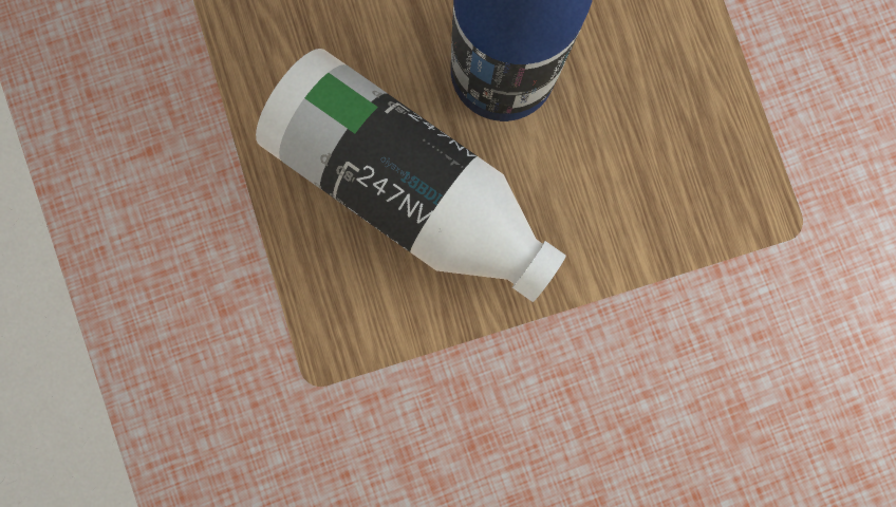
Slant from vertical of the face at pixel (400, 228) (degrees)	34
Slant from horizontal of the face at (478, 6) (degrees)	60
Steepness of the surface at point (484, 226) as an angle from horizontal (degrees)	28
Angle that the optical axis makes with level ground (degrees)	84
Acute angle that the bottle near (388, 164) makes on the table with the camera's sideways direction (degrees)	35
